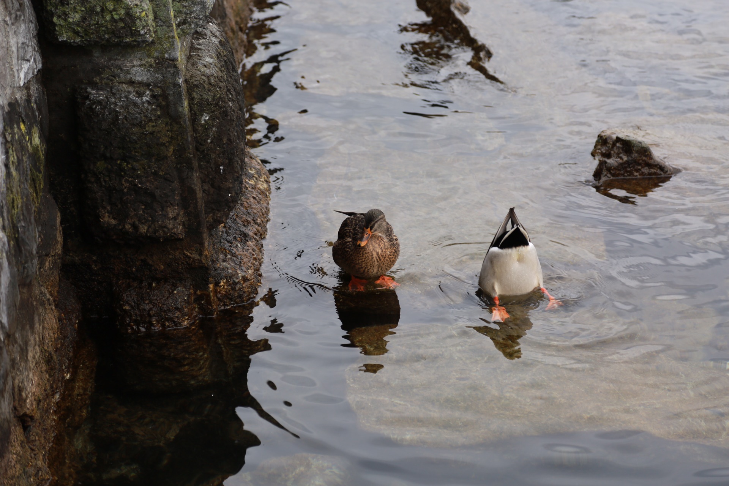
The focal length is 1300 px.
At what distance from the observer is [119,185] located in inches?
333

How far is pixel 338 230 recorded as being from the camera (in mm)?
11578

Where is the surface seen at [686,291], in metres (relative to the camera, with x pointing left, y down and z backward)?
(-2.63, 0.39, -10.65)

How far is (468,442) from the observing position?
296 inches

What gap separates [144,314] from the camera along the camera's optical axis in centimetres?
955

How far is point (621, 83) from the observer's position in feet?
61.9

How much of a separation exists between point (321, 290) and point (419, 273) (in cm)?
99

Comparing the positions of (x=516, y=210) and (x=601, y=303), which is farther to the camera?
(x=516, y=210)

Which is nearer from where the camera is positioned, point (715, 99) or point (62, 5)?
point (62, 5)

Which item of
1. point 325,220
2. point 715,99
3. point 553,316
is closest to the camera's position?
point 553,316

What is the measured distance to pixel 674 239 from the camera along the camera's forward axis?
40.2ft

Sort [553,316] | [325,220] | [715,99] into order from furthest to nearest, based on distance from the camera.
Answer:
[715,99] > [325,220] > [553,316]

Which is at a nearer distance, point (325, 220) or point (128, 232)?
point (128, 232)

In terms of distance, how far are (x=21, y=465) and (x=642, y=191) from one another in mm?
9590

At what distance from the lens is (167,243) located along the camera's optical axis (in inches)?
364

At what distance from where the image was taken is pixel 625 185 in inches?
577

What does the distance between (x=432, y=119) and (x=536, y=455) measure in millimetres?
10148

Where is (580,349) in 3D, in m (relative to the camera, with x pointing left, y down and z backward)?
(-1.54, 0.76, -9.32)

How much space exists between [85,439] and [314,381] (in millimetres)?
1702

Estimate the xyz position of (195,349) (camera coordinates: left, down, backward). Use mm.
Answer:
(1201, 760, -9273)

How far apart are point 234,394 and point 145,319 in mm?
1544

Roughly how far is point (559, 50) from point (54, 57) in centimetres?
1398

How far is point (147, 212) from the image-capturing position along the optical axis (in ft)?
28.5
